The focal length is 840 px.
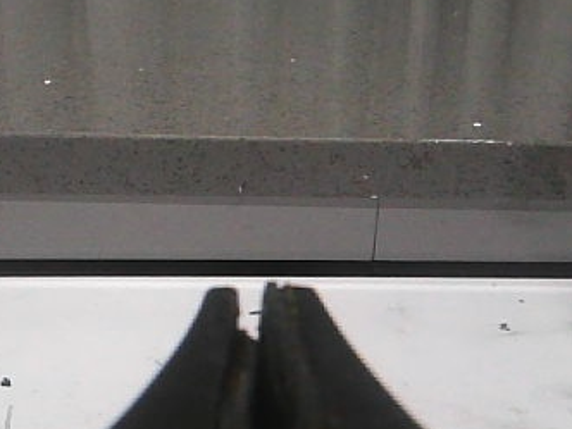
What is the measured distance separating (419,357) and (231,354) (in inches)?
15.31

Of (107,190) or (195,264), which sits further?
(195,264)

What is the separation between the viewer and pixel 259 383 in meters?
0.110

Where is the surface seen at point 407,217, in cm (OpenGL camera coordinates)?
(7.9, -0.2, -55.3)

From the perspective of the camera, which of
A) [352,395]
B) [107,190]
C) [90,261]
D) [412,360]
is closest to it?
[352,395]

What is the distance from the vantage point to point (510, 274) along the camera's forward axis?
574 millimetres

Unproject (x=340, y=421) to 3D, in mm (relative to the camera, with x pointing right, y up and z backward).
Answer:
(5, -20, -84)

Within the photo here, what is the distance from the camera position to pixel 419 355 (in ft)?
1.575

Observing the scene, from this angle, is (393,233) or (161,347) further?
(393,233)

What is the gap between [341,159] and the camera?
1.706ft

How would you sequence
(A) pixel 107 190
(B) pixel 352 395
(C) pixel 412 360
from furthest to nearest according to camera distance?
(A) pixel 107 190, (C) pixel 412 360, (B) pixel 352 395

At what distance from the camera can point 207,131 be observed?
20.34 inches

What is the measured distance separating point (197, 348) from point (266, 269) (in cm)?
46.2

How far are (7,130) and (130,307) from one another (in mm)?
130

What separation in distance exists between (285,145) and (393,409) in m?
0.430

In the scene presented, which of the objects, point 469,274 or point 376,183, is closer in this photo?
point 376,183

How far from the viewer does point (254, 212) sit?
54.1 cm

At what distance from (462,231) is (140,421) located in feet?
1.619

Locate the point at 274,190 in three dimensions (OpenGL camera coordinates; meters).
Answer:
(-0.007, 0.015, -0.527)

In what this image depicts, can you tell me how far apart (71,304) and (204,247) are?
0.092 m

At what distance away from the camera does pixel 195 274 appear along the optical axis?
556mm

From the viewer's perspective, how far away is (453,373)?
466mm

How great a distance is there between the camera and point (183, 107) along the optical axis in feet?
1.843
